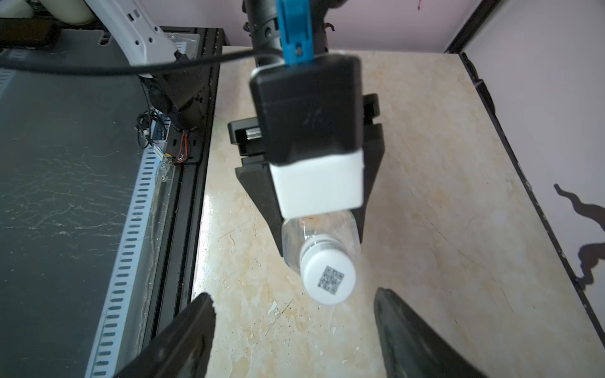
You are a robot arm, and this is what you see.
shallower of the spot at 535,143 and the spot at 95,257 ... the spot at 95,257
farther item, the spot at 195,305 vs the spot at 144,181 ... the spot at 144,181
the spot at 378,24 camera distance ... 62.1 centimeters
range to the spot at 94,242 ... 37.0 centimeters
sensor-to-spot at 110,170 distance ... 42.3 centimeters
